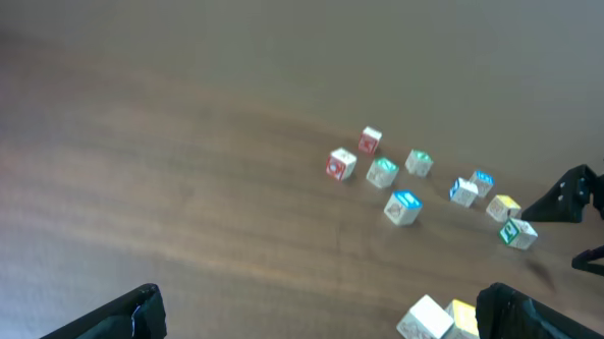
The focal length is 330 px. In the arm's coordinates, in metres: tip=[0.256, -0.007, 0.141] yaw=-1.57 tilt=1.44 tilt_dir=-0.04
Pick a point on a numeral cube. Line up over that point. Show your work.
Numeral cube: at (516, 233)
Going straight down, the gripper lands: below the picture
Gap right in the picture: about 0.314 m
Gap up in the picture: about 0.273 m
Picture right, in the arm's axes = (cos(yaw), sin(yaw)) = (cos(-1.57), sin(-1.57)) = (0.001, -1.000)
Picture up, in the arm's axes = (-sin(yaw), cos(yaw)) = (1.000, 0.001)
Move = gap right * picture right + gap up * picture up = 0.314 * (0.001, -1.000) + 0.273 * (1.000, 0.001) = (0.273, -0.314) m
New position = tip + move = (0.256, -0.007) + (0.273, -0.314) = (0.529, -0.321) m
Length of the move = sqrt(0.273^2 + (-0.314)^2) = 0.416 m
Lined up to begin with (within 0.02 m)? 0.416 >= 0.02, so no
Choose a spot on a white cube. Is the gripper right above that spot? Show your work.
White cube: at (424, 325)
Going straight down, the gripper lands: below the picture
Gap right in the picture: about 0.124 m
Gap up in the picture: about 0.095 m
Picture right, in the arm's axes = (cos(yaw), sin(yaw)) = (cos(-1.57), sin(-1.57)) = (0.001, -1.000)
Picture up, in the arm's axes = (-sin(yaw), cos(yaw)) = (1.000, 0.001)
Move = gap right * picture right + gap up * picture up = 0.124 * (0.001, -1.000) + 0.095 * (1.000, 0.001) = (0.095, -0.124) m
New position = tip + move = (0.256, -0.007) + (0.095, -0.124) = (0.351, -0.131) m
Length of the move = sqrt(0.095^2 + (-0.124)^2) = 0.156 m
Lined up (within 0.02 m)? 0.156 >= 0.02, so no
